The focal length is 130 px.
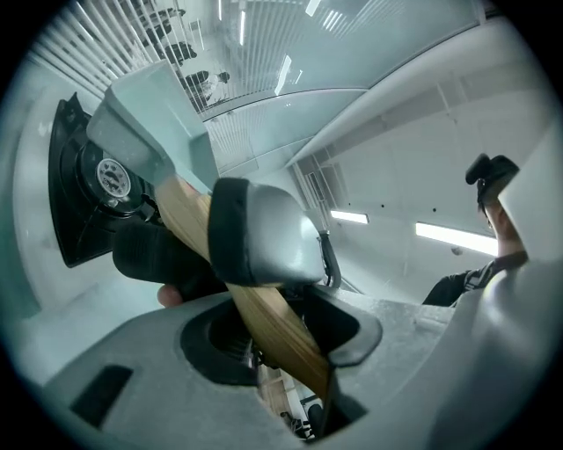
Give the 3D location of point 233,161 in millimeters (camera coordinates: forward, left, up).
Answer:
(1468, 594, 748)

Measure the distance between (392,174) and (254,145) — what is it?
2249mm

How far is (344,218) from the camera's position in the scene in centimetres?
289.1

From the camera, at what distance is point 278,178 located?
379.7 cm

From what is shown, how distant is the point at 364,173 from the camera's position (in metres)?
2.39

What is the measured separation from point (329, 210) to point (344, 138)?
1.99m

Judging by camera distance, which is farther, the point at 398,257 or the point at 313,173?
the point at 313,173

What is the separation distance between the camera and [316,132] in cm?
162.3

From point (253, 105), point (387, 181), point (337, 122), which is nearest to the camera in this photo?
point (253, 105)

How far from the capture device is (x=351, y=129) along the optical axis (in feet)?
6.58

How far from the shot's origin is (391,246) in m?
2.48

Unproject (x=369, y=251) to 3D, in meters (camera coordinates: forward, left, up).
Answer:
(3.208, -2.367, -0.785)

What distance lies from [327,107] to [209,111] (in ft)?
3.38

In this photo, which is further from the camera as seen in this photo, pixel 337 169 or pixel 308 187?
pixel 308 187

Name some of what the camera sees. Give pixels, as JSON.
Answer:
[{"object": "wooden handle", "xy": [180, 210]}, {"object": "round burner", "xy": [106, 180]}]

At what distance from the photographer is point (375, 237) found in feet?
9.47

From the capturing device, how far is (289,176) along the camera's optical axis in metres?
3.87

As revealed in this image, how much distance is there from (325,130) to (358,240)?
310.0 centimetres
